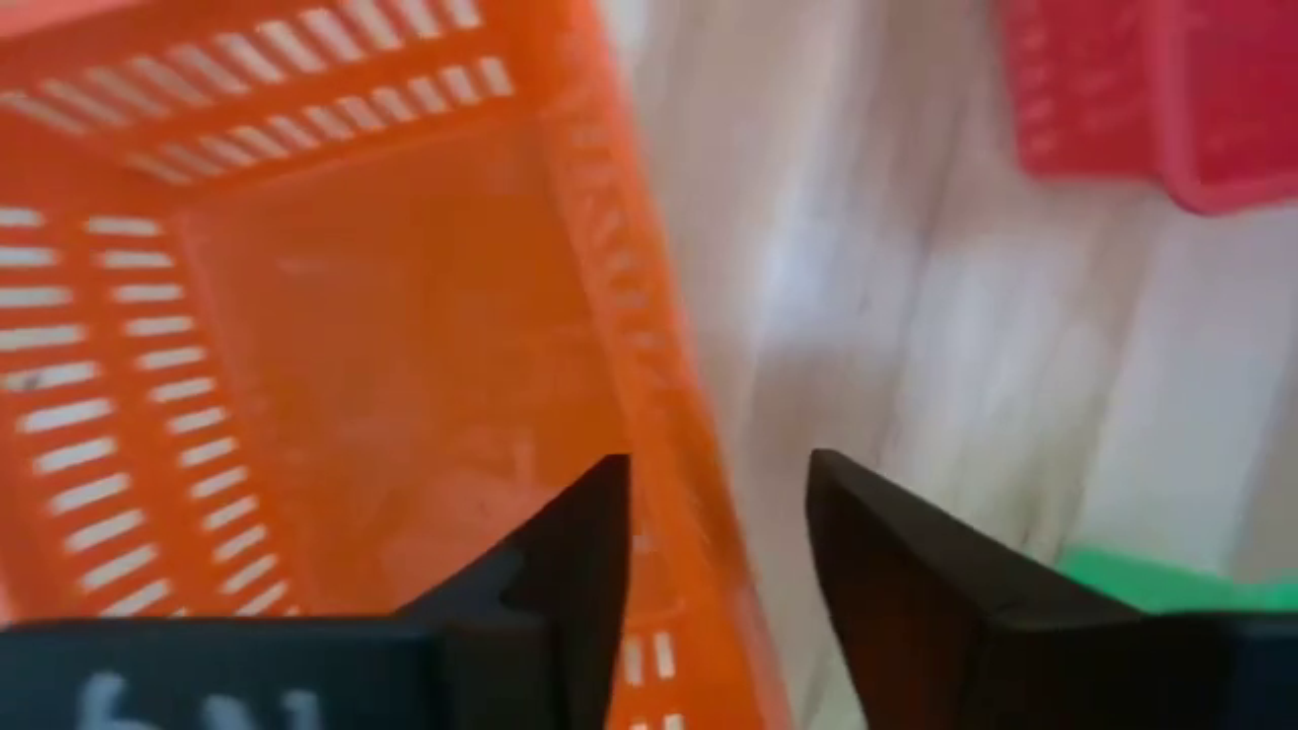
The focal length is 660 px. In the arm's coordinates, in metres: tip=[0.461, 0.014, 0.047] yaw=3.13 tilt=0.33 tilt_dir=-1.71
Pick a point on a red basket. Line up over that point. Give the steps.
Red basket: at (1150, 80)
Going straight down, the gripper lands at: (715, 479)
Error right in the image ≈ 0.067 m
Error up in the image ≈ 0.065 m
Image right, in the arm's axes = (cos(yaw), sin(yaw)) = (cos(3.13), sin(3.13)) = (-1.000, 0.012)
Image up, in the arm's axes = (-sin(yaw), cos(yaw)) = (-0.012, -1.000)
Move = error right · image right + error up · image up = 0.067 · (-1.000, 0.012) + 0.065 · (-0.012, -1.000) = (-0.068, -0.064) m
Goal = tip + move = (0.461, 0.014) + (-0.068, -0.064) = (0.393, -0.050) m
Length of the move = √((-0.068)² + (-0.064)²) = 0.093 m
Lined up before moving (within 0.02 m)? 0.093 ≥ 0.02, so no
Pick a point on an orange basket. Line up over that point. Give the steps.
Orange basket: at (339, 337)
Going straight down, the gripper lands at: (715, 479)
Error right in the image ≈ -0.079 m
Error up in the image ≈ 0.024 m
Image right, in the arm's axes = (cos(yaw), sin(yaw)) = (cos(3.13), sin(3.13)) = (-1.000, 0.012)
Image up, in the arm's axes = (-sin(yaw), cos(yaw)) = (-0.012, -1.000)
Move = error right · image right + error up · image up = -0.079 · (-1.000, 0.012) + 0.024 · (-0.012, -1.000) = (0.079, -0.025) m
Goal = tip + move = (0.461, 0.014) + (0.079, -0.025) = (0.540, -0.011) m
Length of the move = √(0.079² + (-0.025)²) = 0.083 m
Lined up before moving (within 0.02 m)? 0.083 ≥ 0.02, so no
